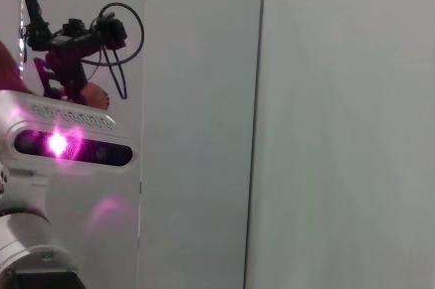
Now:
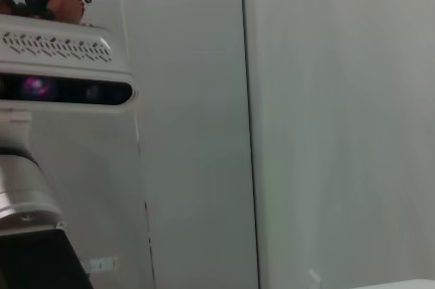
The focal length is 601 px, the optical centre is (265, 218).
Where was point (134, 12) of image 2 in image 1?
[156, 118]
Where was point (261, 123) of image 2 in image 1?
[259, 233]
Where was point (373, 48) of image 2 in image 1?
[368, 187]
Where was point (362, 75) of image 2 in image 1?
[356, 210]
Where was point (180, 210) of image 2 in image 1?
out of view
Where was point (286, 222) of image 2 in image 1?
out of view
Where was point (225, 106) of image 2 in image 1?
[228, 212]
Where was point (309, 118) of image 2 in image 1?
[304, 238]
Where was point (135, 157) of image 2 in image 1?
[135, 250]
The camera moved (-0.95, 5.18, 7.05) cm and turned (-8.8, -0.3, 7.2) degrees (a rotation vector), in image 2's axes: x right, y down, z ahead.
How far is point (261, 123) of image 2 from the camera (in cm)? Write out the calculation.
Same point in image 1: (259, 233)
Lens distortion: small
Corrected for the turn = (259, 233) rotated by (8.8, 0.3, -7.2) degrees = (258, 141)
Shift in y = 141 - 123 = 18 px
Pixels from centre = 141 - 218 = -77 px
Depth = (focal length * move down - pixels from centre * move ahead) / shift = (601 * 5.18 - (-77) * 7.05) / 18 = (3113.18 - (-542.85)) / 18 = 3656.03 / 18 = 203.1 cm
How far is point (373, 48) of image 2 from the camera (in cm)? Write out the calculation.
Same point in image 1: (368, 187)
Lens distortion: small
Corrected for the turn = (368, 187) rotated by (8.8, 0.3, -7.2) degrees = (363, 80)
Shift in y = 80 - 48 = 32 px
Pixels from centre = 80 - 218 = -138 px
Depth = (focal length * move down - pixels from centre * move ahead) / shift = (601 * 5.18 - (-138) * 7.05) / 32 = (3113.18 - (-972.9)) / 32 = 4086.08 / 32 = 127.7 cm
